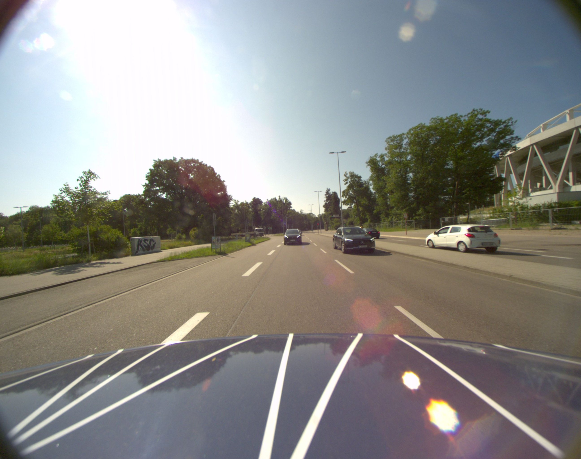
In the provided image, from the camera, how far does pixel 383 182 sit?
53.2 m

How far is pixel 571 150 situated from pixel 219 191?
84880 mm

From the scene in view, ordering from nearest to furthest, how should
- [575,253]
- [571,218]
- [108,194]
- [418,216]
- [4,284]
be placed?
[4,284], [575,253], [108,194], [571,218], [418,216]

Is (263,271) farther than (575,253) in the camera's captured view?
No

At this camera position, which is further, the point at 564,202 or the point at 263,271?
the point at 564,202

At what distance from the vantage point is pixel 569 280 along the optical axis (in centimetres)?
523

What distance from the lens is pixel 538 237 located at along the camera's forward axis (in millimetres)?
15925

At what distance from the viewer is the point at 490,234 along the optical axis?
377 inches

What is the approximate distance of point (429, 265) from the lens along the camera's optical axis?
839cm

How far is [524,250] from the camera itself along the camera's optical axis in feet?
38.6

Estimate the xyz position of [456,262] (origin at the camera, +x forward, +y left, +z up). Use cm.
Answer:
(813, -659, -120)

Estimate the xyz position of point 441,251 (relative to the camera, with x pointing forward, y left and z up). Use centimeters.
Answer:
(1198, -882, -118)

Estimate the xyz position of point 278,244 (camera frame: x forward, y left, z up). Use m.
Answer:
(23.35, 1.55, -1.46)

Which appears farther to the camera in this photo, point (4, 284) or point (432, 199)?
point (432, 199)

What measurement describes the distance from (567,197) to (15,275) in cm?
4863

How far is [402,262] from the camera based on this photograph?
916cm

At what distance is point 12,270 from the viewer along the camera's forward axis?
9.34 meters

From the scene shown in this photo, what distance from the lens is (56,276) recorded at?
29.3ft

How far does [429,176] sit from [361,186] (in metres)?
28.2

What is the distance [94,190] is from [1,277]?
857 centimetres

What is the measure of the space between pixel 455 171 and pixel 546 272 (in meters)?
54.1

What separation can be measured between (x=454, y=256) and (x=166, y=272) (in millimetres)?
13433

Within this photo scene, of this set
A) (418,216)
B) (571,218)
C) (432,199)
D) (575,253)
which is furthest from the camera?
(432,199)
